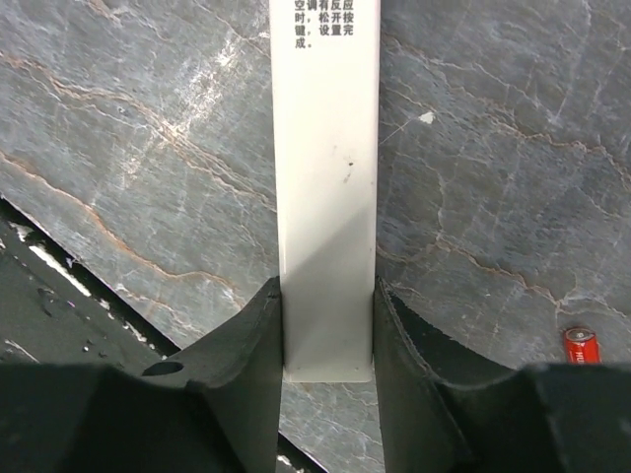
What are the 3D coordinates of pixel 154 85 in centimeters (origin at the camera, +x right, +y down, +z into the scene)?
(-5.2, -4.9, 14.0)

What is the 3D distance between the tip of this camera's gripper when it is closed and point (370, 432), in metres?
0.068

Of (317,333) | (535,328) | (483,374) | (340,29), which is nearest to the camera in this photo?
(483,374)

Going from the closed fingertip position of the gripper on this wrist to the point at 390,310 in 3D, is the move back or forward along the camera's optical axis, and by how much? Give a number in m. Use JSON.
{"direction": "back", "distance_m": 0.039}

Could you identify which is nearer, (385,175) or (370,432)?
(385,175)

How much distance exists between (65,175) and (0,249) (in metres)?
0.039

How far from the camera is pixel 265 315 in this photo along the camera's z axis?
0.359 feet

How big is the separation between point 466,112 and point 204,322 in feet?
0.390

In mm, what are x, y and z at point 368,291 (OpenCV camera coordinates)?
(16, 16, 128)

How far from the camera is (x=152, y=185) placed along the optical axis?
5.86 inches

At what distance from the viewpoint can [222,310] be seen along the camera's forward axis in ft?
0.525

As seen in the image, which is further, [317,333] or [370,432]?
[370,432]

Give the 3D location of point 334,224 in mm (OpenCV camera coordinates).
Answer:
(6, -4, 122)

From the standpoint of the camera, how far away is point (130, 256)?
15.7cm

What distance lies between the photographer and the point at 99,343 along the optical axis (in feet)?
0.545

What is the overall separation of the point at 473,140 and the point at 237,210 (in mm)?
83

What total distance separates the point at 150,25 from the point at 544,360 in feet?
0.602

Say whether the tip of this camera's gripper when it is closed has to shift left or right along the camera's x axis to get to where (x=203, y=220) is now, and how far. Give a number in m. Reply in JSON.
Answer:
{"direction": "left", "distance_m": 0.044}

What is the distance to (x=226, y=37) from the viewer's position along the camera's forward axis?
13.4 cm

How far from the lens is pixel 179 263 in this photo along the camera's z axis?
6.14 inches

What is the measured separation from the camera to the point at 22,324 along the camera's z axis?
0.166 meters

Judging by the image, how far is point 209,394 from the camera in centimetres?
6.1

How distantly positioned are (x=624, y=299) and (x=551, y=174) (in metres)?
0.056

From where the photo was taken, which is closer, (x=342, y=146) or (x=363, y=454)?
(x=342, y=146)

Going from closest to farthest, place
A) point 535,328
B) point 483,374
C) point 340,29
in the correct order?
point 483,374 → point 340,29 → point 535,328

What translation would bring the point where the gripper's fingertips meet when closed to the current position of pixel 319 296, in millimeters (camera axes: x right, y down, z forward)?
(-3, 0, -20)
